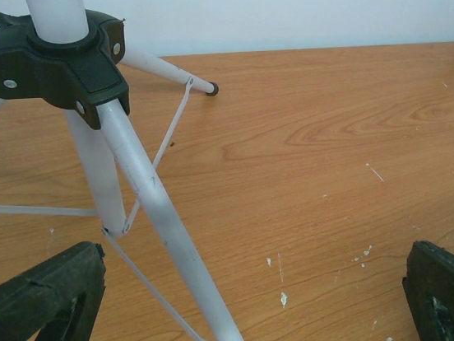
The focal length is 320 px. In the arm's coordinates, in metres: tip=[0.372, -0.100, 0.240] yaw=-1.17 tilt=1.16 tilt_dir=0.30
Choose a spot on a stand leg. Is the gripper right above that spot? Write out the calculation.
Stand leg: at (121, 137)
Where the gripper would land: (214, 330)
Offset right in the image ≈ -0.053 m
Offset up in the image ≈ 0.056 m
Image right, in the arm's axes = (cos(yaw), sin(yaw)) = (cos(-1.17), sin(-1.17)) = (0.390, -0.921)
Image up, in the arm's axes = (-sin(yaw), cos(yaw)) = (0.921, 0.390)
Move = offset right * image right + offset up * image up = -0.053 * (0.390, -0.921) + 0.056 * (0.921, 0.390) = (0.031, 0.071) m
Target = tip + move = (0.372, -0.100) + (0.031, 0.071) = (0.403, -0.029) m
Length of the move = sqrt(0.031^2 + 0.071^2) = 0.077 m
Lined up (within 0.02 m)? 0.077 >= 0.02, so no
